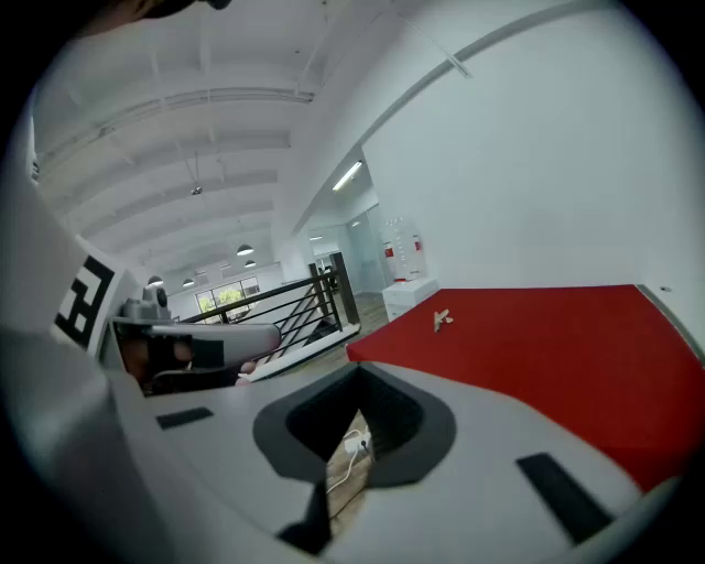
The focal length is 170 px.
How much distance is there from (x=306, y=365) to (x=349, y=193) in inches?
198.71

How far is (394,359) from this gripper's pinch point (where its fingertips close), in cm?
49.8

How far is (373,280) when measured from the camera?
5421 mm

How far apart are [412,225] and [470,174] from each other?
47.0 centimetres

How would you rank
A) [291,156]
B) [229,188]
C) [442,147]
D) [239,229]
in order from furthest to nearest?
1. [239,229]
2. [229,188]
3. [291,156]
4. [442,147]

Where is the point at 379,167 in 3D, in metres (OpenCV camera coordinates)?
(0.204, -0.942, 1.240)

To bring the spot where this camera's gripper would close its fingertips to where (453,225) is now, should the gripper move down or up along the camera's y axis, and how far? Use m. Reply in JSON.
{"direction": "up", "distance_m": 0.388}

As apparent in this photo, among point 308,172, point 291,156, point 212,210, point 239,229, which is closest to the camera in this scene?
point 308,172

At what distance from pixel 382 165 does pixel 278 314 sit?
3.118m

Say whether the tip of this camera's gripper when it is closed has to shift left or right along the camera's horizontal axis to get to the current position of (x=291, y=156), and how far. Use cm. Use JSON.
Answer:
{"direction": "left", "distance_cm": 125.3}

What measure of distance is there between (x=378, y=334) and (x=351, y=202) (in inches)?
205.78

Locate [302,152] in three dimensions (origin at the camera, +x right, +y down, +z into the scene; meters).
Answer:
(-0.868, -2.091, 2.274)

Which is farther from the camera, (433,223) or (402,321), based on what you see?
(433,223)

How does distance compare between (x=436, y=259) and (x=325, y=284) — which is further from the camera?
(x=325, y=284)

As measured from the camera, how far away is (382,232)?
1.095 metres

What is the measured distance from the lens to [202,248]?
15.310 ft

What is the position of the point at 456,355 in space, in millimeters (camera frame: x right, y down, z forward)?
(312, 233, 439)

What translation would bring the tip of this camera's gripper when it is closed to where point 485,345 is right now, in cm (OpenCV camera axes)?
(41.6, 15.4, 31.8)

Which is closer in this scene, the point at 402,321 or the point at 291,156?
the point at 402,321

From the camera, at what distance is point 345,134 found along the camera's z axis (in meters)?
1.373

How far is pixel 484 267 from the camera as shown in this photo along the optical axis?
821 millimetres

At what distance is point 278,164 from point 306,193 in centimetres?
226.8

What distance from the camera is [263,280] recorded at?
5.694m

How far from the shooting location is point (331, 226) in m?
5.459

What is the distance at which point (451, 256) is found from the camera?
3.218ft

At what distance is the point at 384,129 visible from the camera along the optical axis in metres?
1.045

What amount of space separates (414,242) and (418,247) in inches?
1.59
